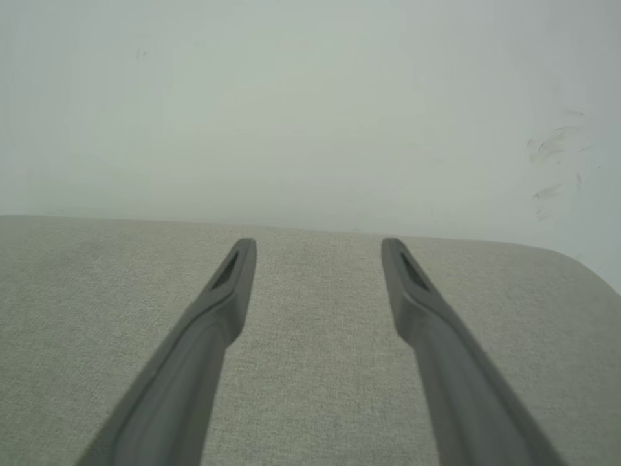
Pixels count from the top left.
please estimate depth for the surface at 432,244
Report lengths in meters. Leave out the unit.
0.459
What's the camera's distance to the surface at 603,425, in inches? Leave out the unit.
8.9
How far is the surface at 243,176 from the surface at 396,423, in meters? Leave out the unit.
0.530
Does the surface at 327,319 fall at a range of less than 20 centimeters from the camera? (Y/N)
N.
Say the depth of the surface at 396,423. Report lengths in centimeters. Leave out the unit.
22.7
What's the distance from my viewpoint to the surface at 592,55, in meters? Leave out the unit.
0.474
